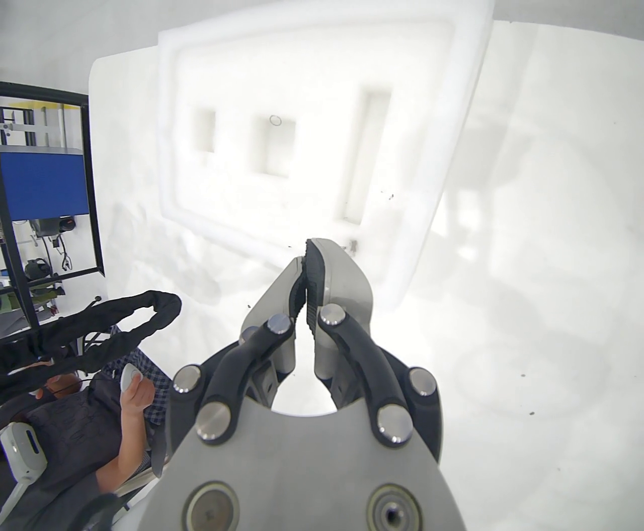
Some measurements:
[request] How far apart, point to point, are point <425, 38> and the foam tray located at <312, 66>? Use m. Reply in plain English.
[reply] The distance of point <425, 38> from the foam tray located at <312, 66> is about 0.078 m.
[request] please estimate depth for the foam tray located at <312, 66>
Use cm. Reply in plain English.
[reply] The estimated depth of the foam tray located at <312, 66> from the camera is 16.9 cm.
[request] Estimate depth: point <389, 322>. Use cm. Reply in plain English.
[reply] From the lens, point <389, 322> is about 22.5 cm away.
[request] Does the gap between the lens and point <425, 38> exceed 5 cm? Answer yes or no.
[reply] Yes.
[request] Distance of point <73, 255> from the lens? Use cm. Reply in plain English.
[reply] The camera sees point <73, 255> at a depth of 263.5 cm.
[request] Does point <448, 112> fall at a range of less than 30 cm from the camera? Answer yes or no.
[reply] Yes.
